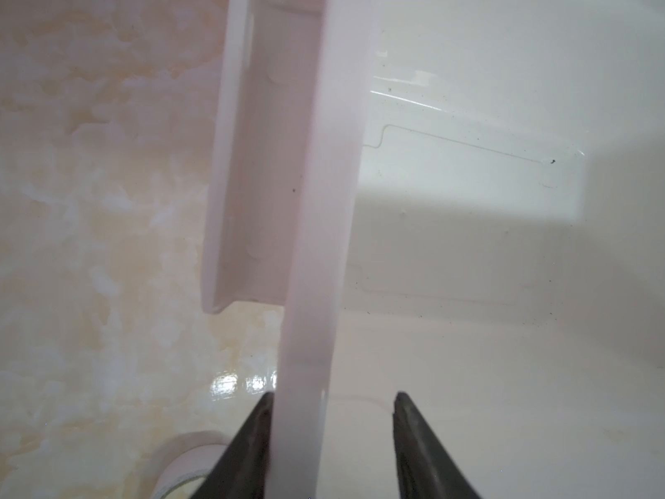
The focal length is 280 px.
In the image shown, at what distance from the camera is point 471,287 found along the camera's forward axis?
0.28m

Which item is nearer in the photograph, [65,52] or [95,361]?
[65,52]

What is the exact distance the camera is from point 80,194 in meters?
0.20

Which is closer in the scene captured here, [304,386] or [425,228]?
[304,386]

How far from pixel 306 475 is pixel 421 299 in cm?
21.3

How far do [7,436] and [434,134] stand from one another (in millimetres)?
402

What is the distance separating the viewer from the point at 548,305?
294 mm

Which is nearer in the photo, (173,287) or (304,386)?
(304,386)

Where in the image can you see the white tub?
(316,217)

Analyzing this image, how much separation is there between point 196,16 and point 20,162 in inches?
6.10

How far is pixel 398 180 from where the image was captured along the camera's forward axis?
24.6 centimetres

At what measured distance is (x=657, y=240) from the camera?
224 mm

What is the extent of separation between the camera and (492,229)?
27.3 cm

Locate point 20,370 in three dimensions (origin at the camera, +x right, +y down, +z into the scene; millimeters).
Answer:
(-229, 83, 205)

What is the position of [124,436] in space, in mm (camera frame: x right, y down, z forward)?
(-167, 140, 225)

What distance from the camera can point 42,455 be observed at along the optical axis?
214mm

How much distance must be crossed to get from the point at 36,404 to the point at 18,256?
0.10m

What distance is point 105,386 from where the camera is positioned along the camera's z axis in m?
0.22
